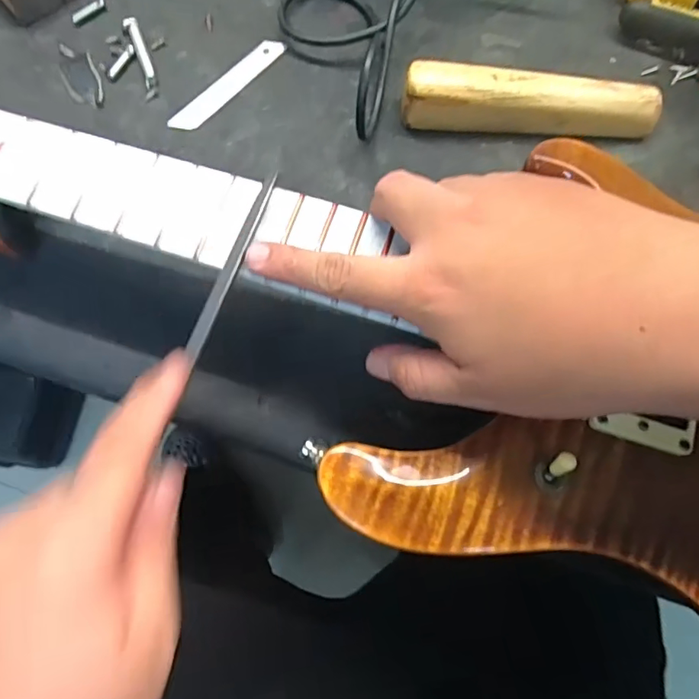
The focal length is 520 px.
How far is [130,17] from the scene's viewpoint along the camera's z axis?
0.394 meters

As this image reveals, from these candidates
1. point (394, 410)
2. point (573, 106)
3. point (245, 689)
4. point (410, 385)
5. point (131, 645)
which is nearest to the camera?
point (131, 645)

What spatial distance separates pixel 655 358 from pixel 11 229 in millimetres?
340

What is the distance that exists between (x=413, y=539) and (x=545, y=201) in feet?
0.516

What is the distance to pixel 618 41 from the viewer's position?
0.395m

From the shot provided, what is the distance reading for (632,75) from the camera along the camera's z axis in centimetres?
38.2

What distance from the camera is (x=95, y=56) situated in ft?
1.275

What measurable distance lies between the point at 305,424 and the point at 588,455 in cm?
15.4

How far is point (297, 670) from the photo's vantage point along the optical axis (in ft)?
1.689

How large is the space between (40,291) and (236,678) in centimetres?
40.3

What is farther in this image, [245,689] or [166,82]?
[245,689]

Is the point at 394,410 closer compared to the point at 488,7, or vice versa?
the point at 394,410

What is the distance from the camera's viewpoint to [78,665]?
6.76 inches

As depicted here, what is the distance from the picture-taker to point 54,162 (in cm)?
27.5

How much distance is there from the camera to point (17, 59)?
0.387 metres

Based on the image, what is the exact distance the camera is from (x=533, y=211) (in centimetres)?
20.4

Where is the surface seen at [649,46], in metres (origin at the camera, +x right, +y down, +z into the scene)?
(0.224, -0.226, 0.390)

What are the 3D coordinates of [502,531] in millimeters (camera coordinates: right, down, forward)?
(70, 84, 240)

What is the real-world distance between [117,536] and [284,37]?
0.365 metres

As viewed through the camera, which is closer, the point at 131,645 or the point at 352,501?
the point at 131,645

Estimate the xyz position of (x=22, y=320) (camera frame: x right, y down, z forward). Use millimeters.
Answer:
(-203, -18, 325)

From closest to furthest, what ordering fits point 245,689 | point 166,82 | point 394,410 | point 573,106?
point 394,410 < point 573,106 < point 166,82 < point 245,689

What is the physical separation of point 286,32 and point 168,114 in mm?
108
